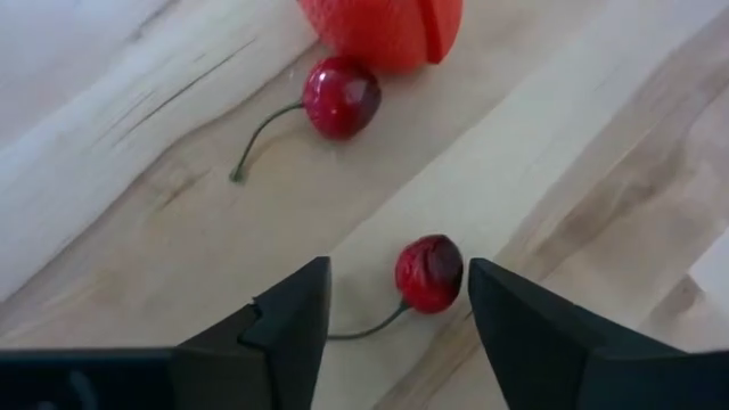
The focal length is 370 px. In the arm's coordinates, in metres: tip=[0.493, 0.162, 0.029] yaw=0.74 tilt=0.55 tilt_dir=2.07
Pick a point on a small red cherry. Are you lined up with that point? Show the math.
Small red cherry: at (428, 267)
Where the gripper would land: (401, 272)
Error right in the image: about 0.006 m
Error up in the image: about 0.001 m
Image right, in the arm's axes = (cos(yaw), sin(yaw)) = (cos(0.74), sin(0.74)) = (0.738, 0.674)
Image up, in the arm's axes = (-sin(yaw), cos(yaw)) = (-0.674, 0.738)
Move = error right * image right + error up * image up = 0.006 * (0.738, 0.674) + 0.001 * (-0.674, 0.738) = (0.004, 0.005) m
Goal = tip + move = (0.493, 0.162) + (0.004, 0.005) = (0.497, 0.167) m
Distance to move = sqrt(0.004^2 + 0.005^2) = 0.006 m
Lined up (within 0.02 m)? 0.006 < 0.02, so yes
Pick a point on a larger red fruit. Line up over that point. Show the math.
Larger red fruit: at (395, 33)
Where the gripper would land: (401, 272)
Error right in the image: about -0.006 m
Error up in the image: about 0.061 m
Image right, in the arm's axes = (cos(yaw), sin(yaw)) = (cos(0.74), sin(0.74)) = (0.738, 0.674)
Image up, in the arm's axes = (-sin(yaw), cos(yaw)) = (-0.674, 0.738)
Move = error right * image right + error up * image up = -0.006 * (0.738, 0.674) + 0.061 * (-0.674, 0.738) = (-0.046, 0.041) m
Goal = tip + move = (0.493, 0.162) + (-0.046, 0.041) = (0.447, 0.203) m
Distance to move = sqrt((-0.046)^2 + 0.041^2) = 0.062 m
Lined up to begin with (within 0.02 m)? 0.062 >= 0.02, so no
